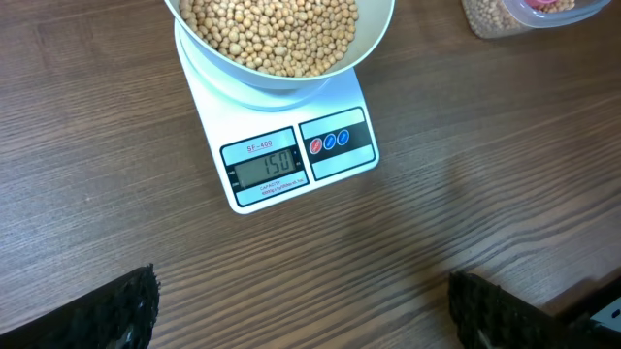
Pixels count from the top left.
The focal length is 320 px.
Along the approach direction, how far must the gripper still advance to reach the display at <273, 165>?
18.6 centimetres

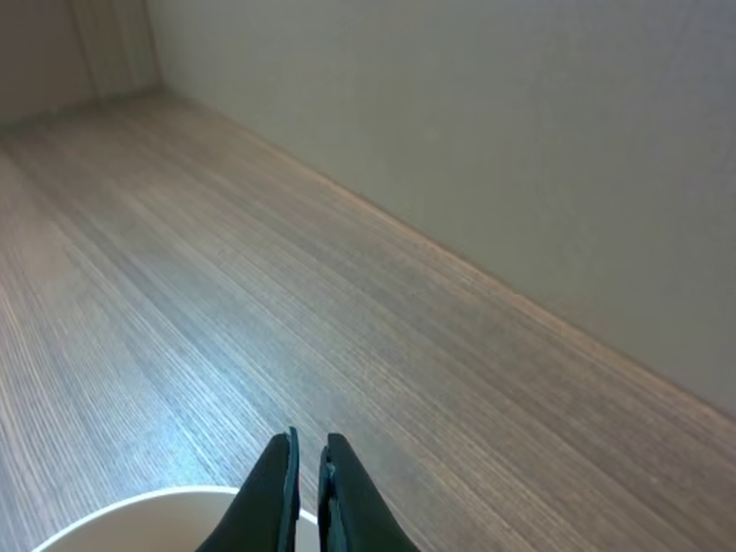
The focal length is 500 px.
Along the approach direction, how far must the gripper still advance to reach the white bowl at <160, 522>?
6.6 centimetres

